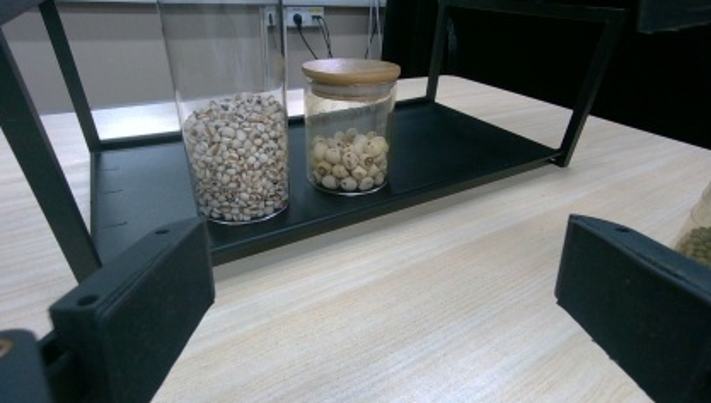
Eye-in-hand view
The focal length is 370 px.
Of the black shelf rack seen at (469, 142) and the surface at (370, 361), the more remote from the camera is the black shelf rack seen at (469, 142).
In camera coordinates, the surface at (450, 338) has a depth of 7.2 in.
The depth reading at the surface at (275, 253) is 9.2 in.
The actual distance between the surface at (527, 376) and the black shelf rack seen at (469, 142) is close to 11.5 in.
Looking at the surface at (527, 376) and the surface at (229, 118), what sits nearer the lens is the surface at (527, 376).
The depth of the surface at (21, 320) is 7.0 in.
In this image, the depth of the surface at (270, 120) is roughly 8.7 in.
